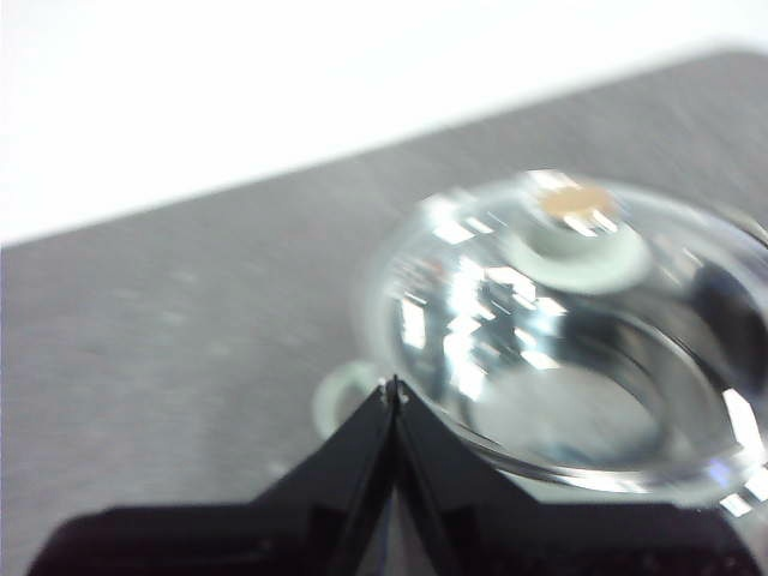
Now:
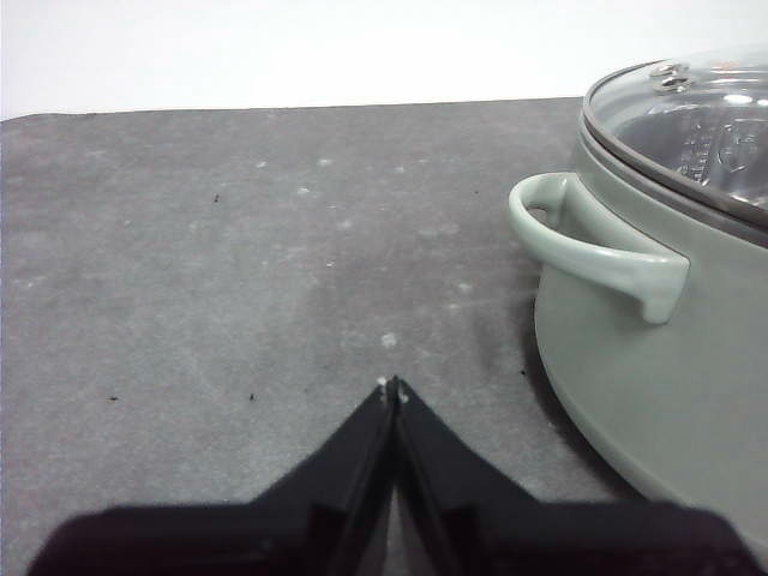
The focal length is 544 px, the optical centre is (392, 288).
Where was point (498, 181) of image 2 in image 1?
[343, 263]
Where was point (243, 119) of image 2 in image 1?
[97, 236]
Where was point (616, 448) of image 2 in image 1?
hidden
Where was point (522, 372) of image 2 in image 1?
hidden
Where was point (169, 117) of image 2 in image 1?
[23, 251]
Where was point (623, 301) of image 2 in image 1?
hidden
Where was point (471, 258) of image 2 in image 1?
[329, 359]
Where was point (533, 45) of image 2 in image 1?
[351, 103]
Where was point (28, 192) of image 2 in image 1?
out of view
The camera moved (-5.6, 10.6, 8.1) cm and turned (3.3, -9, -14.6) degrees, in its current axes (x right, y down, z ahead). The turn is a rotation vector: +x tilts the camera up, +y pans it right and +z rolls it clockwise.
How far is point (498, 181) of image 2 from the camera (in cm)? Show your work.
Same point in image 1: (343, 263)
Lens distortion: small
With the camera's turn undone = (343, 263) rotated by (-3.3, 9, 14.6) degrees = (432, 293)
Shift in y = 293 - 181 = 112 px
Pixels from centre = 293 - 288 = 5 px
Depth = (focal length * move down - pixels from centre * move ahead) / shift = (544 * 10.6 - 5 * 8.1) / 112 = (5766.4 - 40.5) / 112 = 5725.9 / 112 = 51.1 cm
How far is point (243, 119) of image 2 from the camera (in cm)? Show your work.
Same point in image 1: (97, 236)
Lens distortion: small
With the camera's turn undone = (97, 236) rotated by (-3.3, 9, 14.6) degrees = (217, 213)
Shift in y = 213 - 119 = 94 px
Pixels from centre = 213 - 288 = -75 px
Depth = (focal length * move down - pixels from centre * move ahead) / shift = (544 * 10.6 - (-75) * 8.1) / 94 = (5766.4 - (-607.5)) / 94 = 6373.9 / 94 = 67.8 cm
